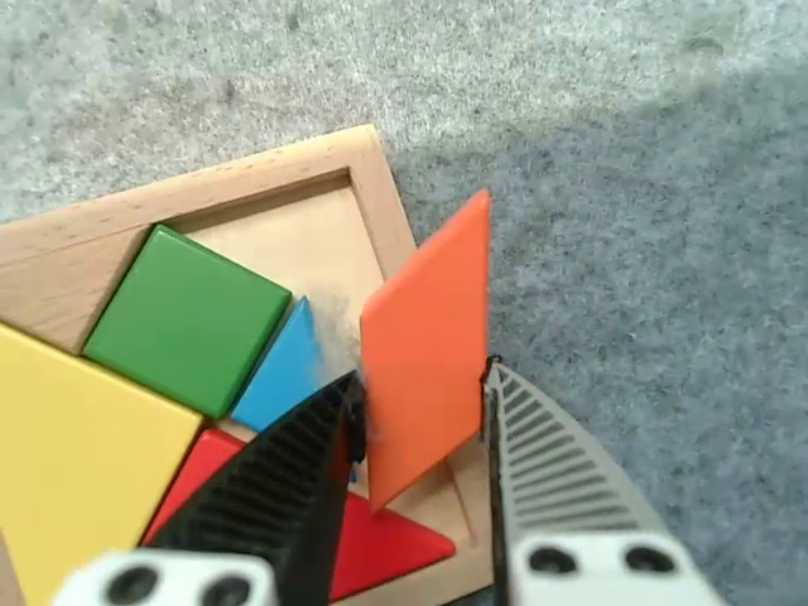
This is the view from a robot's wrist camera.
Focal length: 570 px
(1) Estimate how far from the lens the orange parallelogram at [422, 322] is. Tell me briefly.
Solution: In this image, the depth of the orange parallelogram at [422, 322] is roughly 122 mm.
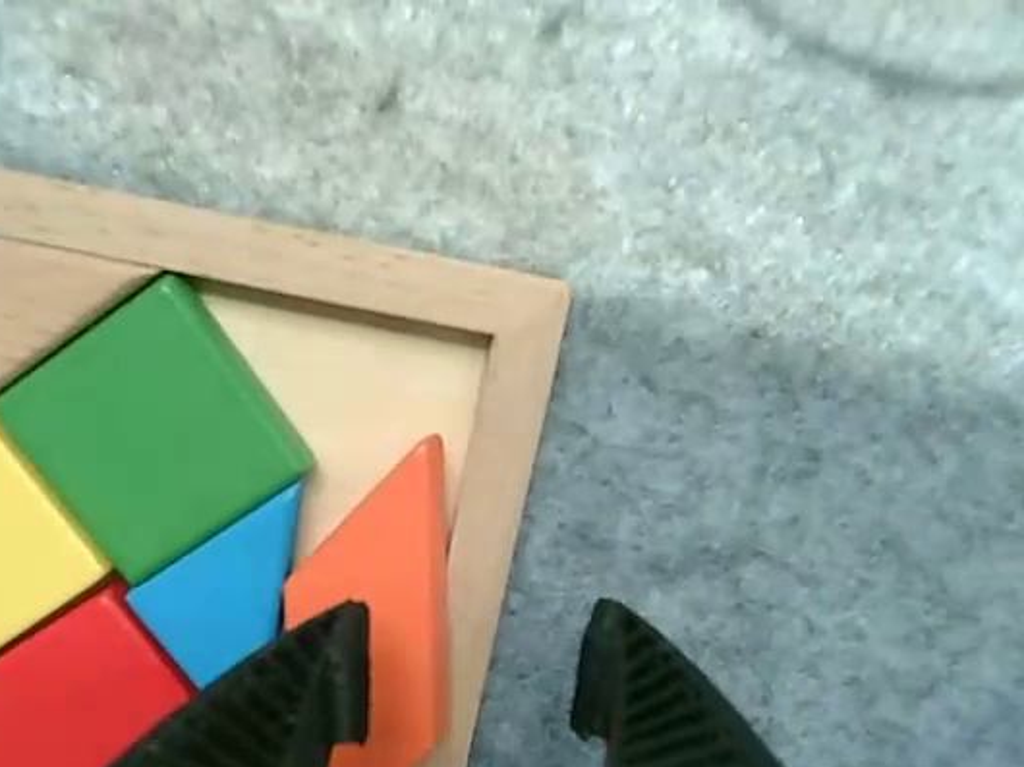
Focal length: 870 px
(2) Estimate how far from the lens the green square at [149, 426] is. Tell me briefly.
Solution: In this image, the depth of the green square at [149, 426] is roughly 131 mm.
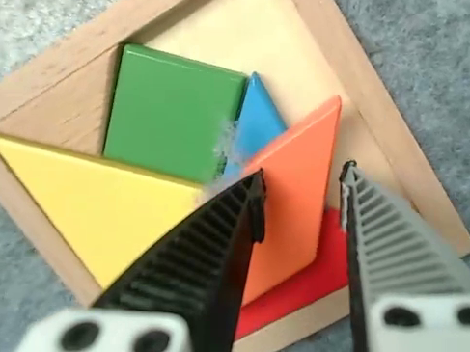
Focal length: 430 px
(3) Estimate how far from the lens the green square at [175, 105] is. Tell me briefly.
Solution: In this image, the depth of the green square at [175, 105] is roughly 128 mm.
